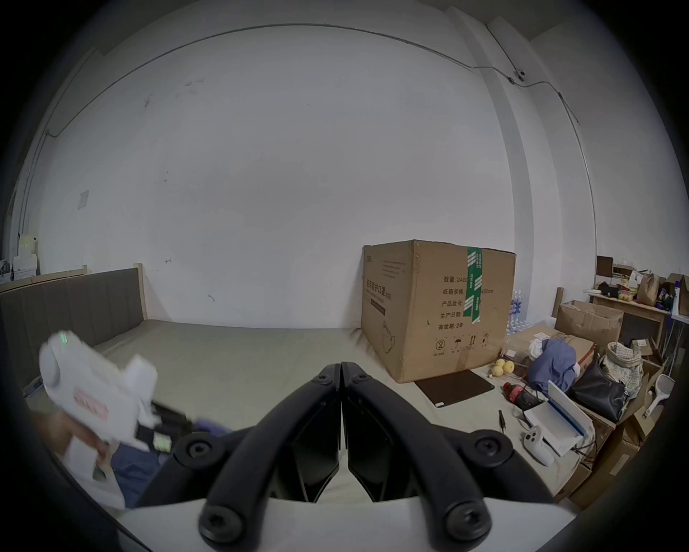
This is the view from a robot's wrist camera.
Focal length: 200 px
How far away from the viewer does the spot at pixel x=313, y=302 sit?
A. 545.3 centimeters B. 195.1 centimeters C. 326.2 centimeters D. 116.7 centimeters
D
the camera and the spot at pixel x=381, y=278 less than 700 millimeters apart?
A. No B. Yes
A
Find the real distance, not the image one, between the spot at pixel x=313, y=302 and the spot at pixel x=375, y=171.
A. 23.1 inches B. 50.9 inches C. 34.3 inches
C
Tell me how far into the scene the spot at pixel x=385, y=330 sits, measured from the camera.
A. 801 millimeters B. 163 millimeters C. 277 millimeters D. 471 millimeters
A
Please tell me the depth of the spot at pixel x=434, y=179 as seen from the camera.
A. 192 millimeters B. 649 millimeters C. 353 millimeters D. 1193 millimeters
D
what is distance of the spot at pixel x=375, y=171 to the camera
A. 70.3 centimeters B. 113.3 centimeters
B
